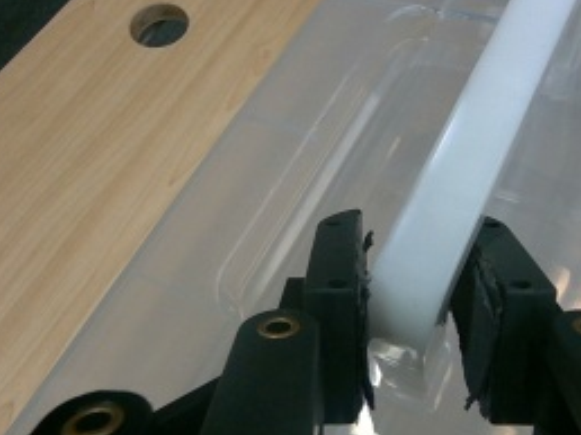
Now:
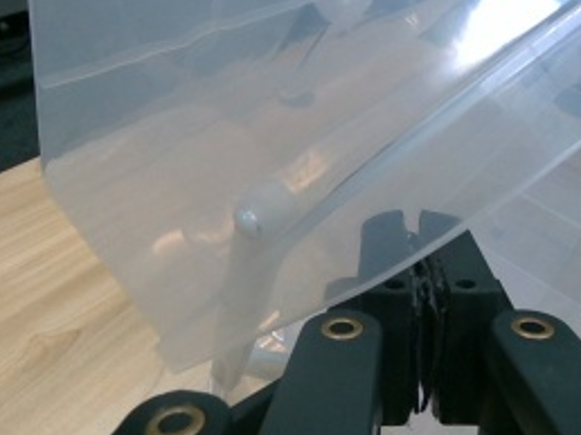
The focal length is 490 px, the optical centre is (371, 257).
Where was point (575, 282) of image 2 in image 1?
[527, 215]
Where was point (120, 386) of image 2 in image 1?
out of view
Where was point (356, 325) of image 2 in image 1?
on the gripper
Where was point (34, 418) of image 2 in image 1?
out of view
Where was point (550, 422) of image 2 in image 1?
on the gripper
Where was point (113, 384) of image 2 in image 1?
out of view
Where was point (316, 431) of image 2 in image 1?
on the gripper
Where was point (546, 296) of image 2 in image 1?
hidden
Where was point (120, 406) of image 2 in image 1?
out of view
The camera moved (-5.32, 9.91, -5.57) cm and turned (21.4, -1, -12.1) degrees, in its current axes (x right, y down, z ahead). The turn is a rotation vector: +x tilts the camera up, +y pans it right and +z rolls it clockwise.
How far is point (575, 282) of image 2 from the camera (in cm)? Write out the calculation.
Match in image 1: (527, 215)
Lens distortion: small
Without the rotation = (527, 215) rotated by (-21.4, 1, 12.1) degrees = (530, 439)
Shift in y = 439 - 282 = 157 px
Pixels from centre = 439 - 257 = 182 px
Depth = (focal length * move down - pixels from centre * move ahead) / shift = (490 * 9.91 - 182 * (-5.57)) / 157 = (4855.9 - (-1013.74)) / 157 = 5869.64 / 157 = 37.4 cm
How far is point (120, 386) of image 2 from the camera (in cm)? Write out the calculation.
Match in image 1: out of view, so can't triangulate
Depth by eye ~ 29.4 cm
